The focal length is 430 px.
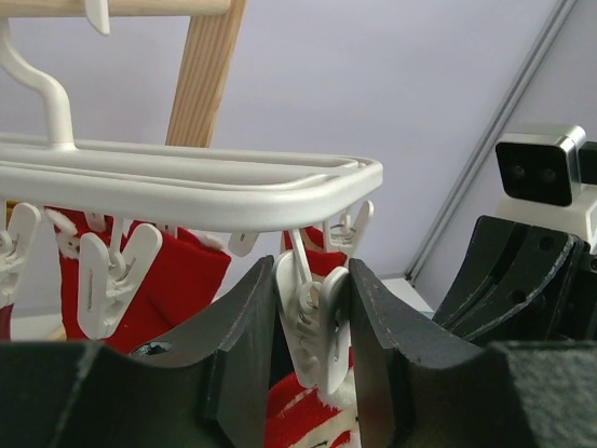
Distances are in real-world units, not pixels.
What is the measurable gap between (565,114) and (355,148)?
477 millimetres

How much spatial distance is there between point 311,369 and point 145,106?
0.555 metres

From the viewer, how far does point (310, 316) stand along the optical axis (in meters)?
0.138

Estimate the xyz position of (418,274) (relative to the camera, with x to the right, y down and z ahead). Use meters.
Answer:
(0.340, 0.154, 1.200)

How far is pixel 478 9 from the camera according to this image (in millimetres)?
780

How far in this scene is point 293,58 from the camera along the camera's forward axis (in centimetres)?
65.3

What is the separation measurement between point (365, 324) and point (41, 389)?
0.064 metres

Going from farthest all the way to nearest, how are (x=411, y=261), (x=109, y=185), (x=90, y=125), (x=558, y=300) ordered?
(x=411, y=261) > (x=90, y=125) > (x=558, y=300) > (x=109, y=185)

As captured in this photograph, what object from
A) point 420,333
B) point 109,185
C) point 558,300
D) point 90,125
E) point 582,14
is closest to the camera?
point 420,333

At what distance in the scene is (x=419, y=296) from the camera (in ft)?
3.628

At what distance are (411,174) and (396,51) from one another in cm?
30.5

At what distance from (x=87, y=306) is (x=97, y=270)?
0.75 inches

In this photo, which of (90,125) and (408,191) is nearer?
(90,125)

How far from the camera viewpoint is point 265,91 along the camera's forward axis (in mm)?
664

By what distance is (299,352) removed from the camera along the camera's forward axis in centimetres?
13.8

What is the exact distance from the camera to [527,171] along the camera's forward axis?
225 millimetres

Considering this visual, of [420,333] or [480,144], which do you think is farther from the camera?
[480,144]

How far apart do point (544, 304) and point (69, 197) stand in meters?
0.208

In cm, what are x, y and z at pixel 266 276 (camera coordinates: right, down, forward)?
(-1.0, 1.6, 12.1)

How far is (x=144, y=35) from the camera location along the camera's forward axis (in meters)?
0.539

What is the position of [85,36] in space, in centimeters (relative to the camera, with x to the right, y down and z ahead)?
(-26.1, -22.8, 51.1)

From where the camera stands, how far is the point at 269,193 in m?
0.122
